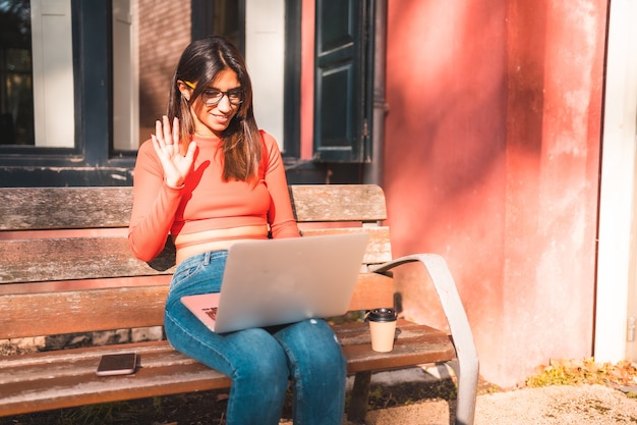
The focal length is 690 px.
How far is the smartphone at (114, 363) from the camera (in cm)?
201.2
